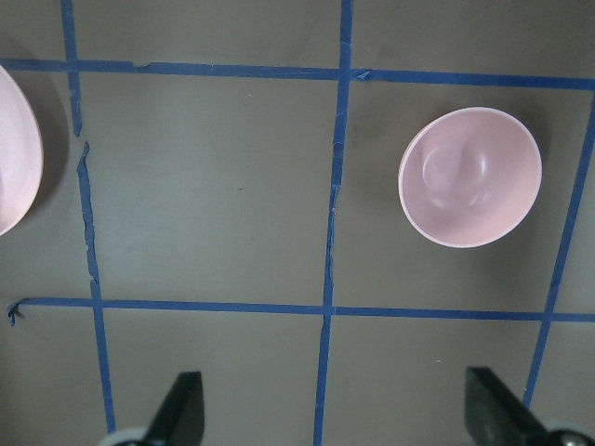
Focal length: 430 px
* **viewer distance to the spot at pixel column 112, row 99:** 0.391 m.
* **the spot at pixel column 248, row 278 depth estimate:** 0.446 m.
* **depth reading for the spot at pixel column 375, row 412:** 0.498 m.
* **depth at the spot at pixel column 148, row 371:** 0.480 m.
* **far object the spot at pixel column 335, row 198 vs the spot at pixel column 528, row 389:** The spot at pixel column 528, row 389.
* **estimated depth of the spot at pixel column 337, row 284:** 0.449 m.
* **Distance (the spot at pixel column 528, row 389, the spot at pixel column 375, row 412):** 0.176 m.
